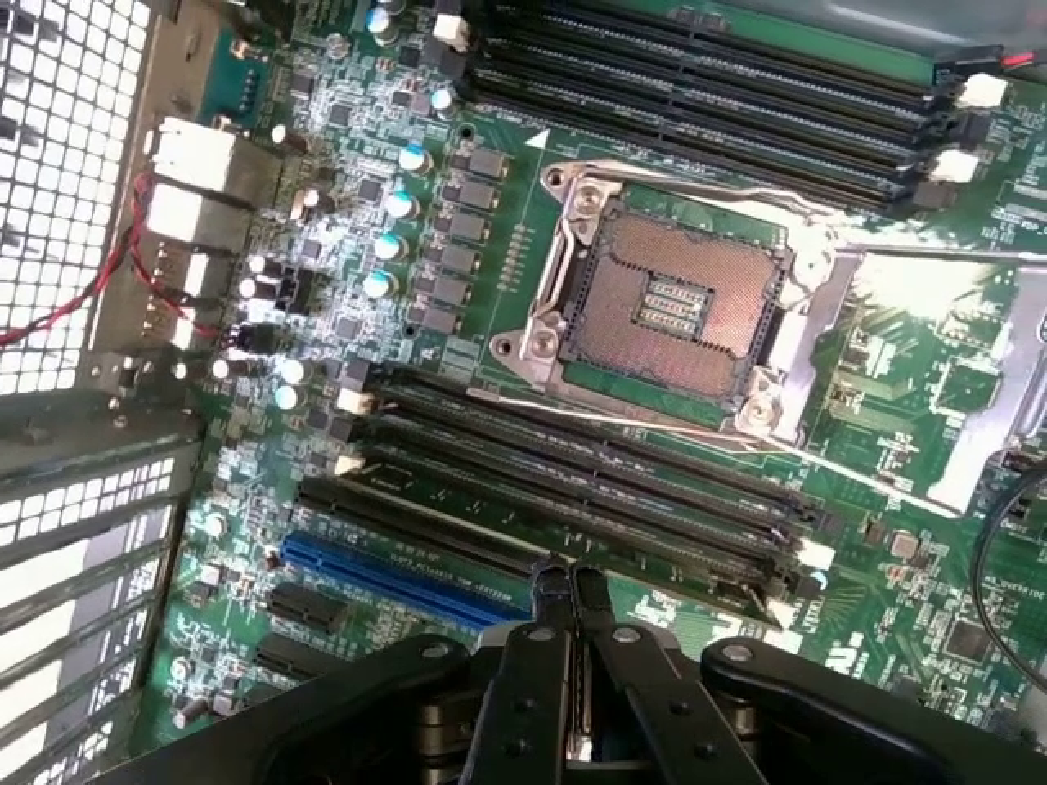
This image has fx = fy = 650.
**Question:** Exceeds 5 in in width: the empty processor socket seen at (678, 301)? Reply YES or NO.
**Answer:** NO

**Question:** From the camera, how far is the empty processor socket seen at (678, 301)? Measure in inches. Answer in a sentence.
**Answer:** From where the picture was taken, the empty processor socket seen at (678, 301) is about 7.9 in away.

